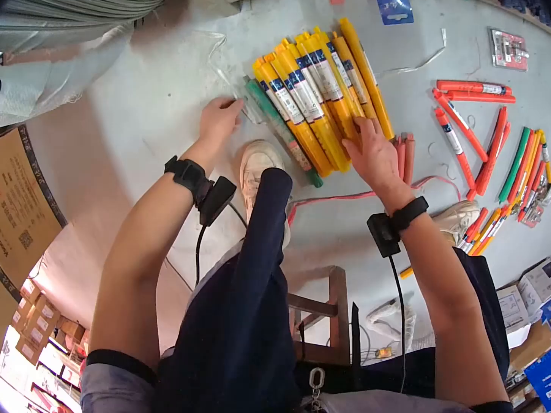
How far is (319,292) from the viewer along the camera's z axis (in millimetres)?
625

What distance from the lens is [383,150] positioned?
306 mm

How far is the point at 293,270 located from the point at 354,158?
1.315 feet

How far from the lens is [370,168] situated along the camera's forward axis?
0.315 metres

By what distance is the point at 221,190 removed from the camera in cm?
31.4

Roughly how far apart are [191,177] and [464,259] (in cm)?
55.1

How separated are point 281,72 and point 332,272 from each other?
1.641 ft

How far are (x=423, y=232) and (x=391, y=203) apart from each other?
6.2cm

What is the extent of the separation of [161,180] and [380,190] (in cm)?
29.2

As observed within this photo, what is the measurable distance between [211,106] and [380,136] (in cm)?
26.5

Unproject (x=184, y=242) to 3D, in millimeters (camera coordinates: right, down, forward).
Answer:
(-234, 91, 561)

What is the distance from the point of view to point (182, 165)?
0.274 meters

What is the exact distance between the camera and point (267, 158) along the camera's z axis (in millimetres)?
417

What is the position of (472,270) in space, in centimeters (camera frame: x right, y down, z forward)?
(41.3, 14.0, 35.1)

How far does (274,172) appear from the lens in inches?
12.68

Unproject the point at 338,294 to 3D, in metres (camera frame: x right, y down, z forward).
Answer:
(0.157, 0.224, 0.547)

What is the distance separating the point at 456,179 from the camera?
43.9 centimetres

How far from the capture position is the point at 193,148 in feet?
0.972
